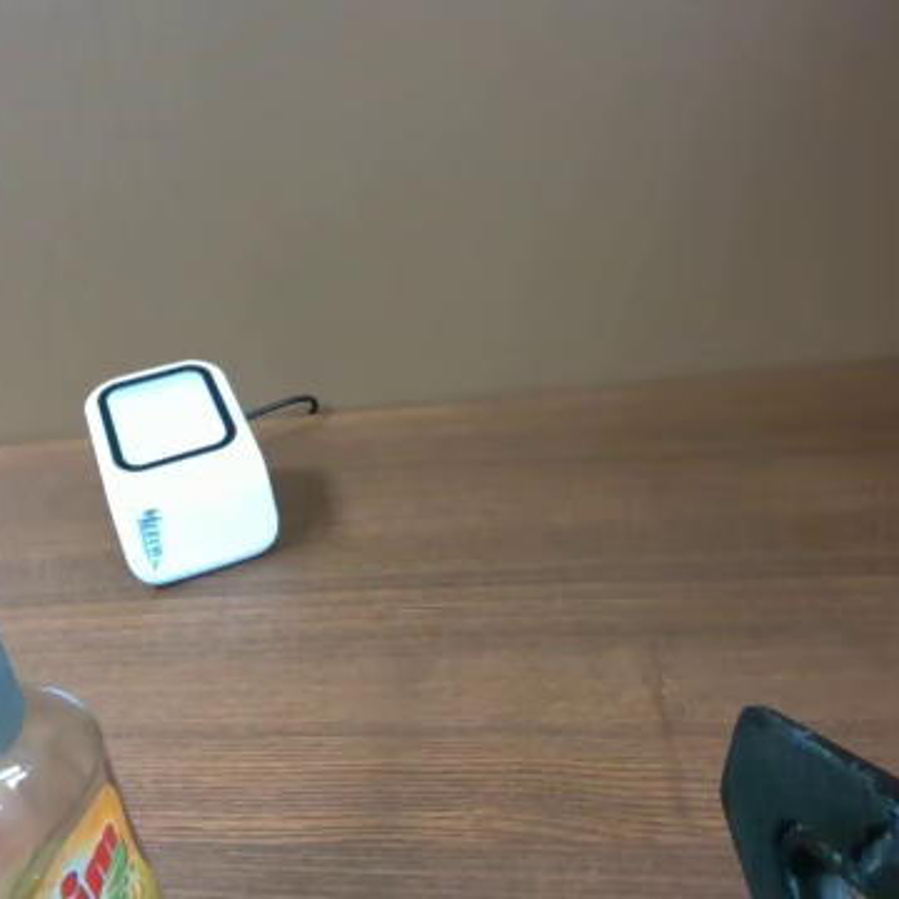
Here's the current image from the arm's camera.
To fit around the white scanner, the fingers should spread nine centimetres.
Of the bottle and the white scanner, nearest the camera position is the bottle.
